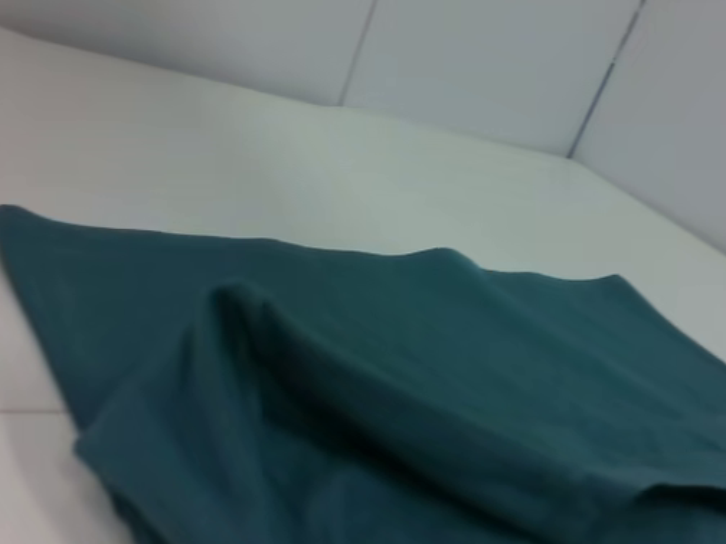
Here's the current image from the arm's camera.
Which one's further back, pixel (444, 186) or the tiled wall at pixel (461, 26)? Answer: The tiled wall at pixel (461, 26).
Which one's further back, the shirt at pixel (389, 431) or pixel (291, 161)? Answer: Pixel (291, 161).
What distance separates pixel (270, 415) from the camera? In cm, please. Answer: 36.4 cm.
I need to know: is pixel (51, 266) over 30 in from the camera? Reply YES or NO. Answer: NO.
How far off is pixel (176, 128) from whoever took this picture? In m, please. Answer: 0.735 m.
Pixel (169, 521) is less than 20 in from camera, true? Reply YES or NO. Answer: YES.
